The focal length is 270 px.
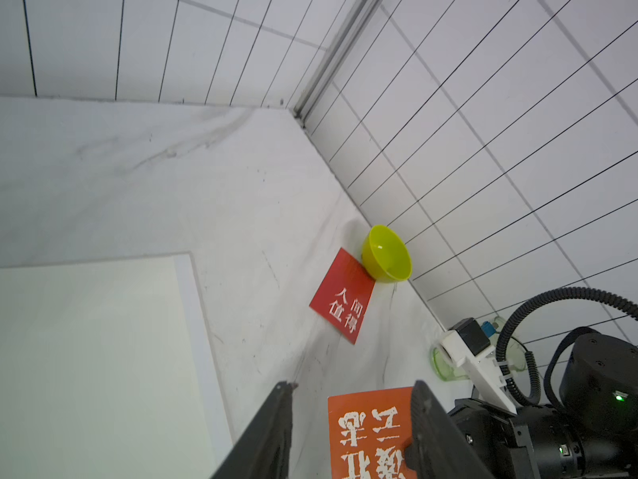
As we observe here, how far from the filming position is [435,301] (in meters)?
0.624

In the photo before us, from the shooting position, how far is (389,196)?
0.617 meters

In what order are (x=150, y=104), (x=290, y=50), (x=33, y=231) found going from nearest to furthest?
(x=33, y=231), (x=150, y=104), (x=290, y=50)

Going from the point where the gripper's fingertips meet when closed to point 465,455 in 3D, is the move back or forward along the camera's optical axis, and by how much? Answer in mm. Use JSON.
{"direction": "back", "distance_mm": 35}

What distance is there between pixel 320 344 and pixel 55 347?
0.264m

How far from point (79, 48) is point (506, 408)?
591 millimetres

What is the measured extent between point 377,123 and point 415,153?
10.6 centimetres

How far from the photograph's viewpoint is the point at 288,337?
35.7 centimetres

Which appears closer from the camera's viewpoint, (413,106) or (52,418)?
(52,418)

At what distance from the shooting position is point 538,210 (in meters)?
0.450

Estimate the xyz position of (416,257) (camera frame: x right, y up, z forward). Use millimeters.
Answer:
(236, -40, 620)

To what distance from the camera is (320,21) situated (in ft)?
1.677

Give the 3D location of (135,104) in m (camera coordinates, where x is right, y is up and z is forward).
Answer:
(-0.251, 0.175, 0.397)

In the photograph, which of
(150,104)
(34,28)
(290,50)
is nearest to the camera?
(34,28)

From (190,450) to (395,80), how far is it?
62.3 cm

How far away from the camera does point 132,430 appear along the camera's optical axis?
9.36 inches

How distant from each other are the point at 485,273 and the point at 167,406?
56.9 cm

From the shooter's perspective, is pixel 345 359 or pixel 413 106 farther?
pixel 413 106

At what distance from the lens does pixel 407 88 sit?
528mm

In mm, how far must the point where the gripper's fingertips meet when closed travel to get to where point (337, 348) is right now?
313

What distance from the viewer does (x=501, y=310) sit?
0.539m

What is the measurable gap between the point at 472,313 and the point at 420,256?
0.164m

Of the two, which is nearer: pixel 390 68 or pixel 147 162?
pixel 147 162

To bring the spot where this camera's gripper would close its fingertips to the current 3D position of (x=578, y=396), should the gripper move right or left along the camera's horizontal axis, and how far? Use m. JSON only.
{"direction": "right", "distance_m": 0.211}

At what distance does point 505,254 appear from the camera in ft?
1.652

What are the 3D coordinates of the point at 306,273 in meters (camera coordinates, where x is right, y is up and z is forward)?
(-0.016, -0.050, 0.424)

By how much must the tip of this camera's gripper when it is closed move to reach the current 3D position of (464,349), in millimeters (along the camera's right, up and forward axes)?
(138, -53, 162)
